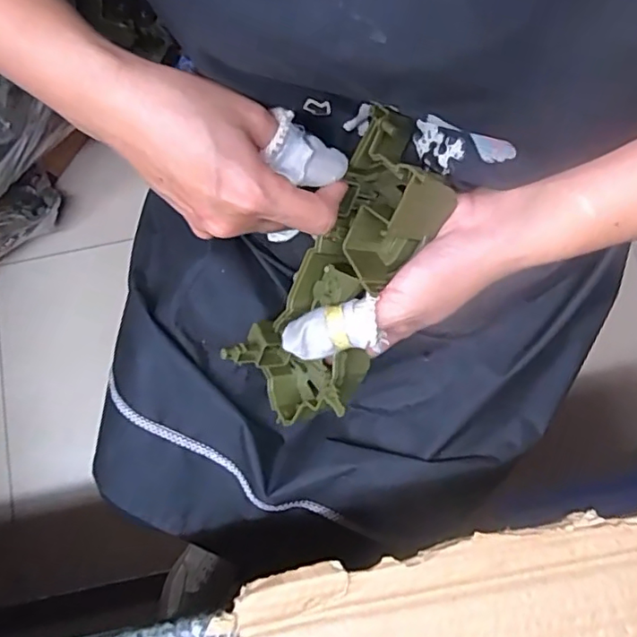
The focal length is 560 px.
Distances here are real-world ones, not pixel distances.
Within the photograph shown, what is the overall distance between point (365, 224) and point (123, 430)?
0.975ft

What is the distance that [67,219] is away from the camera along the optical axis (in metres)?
1.105

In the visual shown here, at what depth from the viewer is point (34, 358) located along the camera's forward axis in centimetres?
105.3

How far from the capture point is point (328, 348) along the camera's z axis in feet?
0.945

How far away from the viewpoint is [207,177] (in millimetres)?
243

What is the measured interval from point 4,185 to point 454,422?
0.771 meters

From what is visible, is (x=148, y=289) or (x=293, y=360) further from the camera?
(x=148, y=289)

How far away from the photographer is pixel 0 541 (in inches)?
40.19

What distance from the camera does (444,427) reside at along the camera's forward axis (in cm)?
41.9

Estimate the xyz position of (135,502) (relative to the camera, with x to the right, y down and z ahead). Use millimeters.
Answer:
(-148, 147, 471)

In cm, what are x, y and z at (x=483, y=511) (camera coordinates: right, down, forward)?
(27.6, 31.6, 94.5)

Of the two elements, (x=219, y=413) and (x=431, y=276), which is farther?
(x=219, y=413)

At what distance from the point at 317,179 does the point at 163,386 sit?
0.805ft

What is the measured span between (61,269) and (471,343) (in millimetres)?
924

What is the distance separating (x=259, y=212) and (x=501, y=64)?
0.120 metres

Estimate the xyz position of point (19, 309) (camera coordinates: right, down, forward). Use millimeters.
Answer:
(-550, -21, 1051)

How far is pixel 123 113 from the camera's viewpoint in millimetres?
240

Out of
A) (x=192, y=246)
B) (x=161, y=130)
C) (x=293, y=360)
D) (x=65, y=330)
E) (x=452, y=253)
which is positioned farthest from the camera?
(x=65, y=330)

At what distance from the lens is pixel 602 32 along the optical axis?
159mm

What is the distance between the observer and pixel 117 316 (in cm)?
114.9

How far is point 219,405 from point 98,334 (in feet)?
2.523

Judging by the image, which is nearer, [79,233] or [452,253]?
[452,253]

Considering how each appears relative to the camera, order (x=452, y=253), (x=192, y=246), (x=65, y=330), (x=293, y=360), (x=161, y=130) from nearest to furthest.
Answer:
(x=161, y=130)
(x=452, y=253)
(x=293, y=360)
(x=192, y=246)
(x=65, y=330)
